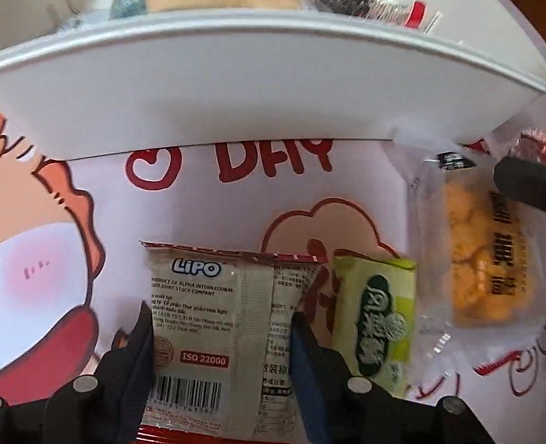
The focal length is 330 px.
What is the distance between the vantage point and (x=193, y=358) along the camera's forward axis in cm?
9.7

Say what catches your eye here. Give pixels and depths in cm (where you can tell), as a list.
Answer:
- white bin [246, 89]: 12.5 cm
- clear wrapper [482, 261]
- green packet [375, 320]: 13.4 cm

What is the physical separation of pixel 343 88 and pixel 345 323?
9.9cm

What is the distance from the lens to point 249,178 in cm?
16.5

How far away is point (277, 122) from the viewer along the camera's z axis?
155 mm

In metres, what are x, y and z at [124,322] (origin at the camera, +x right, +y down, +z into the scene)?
(-0.064, 0.044, 0.130)

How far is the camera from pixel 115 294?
0.133m

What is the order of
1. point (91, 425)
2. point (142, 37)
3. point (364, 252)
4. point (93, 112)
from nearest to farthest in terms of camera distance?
point (91, 425) → point (142, 37) → point (93, 112) → point (364, 252)

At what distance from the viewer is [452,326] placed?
0.423 ft

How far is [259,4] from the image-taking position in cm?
15.4

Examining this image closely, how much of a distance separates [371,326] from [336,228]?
0.173 ft

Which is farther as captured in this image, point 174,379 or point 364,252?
point 364,252

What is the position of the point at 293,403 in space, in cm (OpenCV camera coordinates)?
(0.9, 6.2, 10.2)

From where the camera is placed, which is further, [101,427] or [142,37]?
[142,37]

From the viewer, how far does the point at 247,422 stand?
0.096 metres

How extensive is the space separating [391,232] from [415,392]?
0.280 feet

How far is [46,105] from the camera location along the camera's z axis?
0.334 ft

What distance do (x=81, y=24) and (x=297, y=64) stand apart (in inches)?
4.30
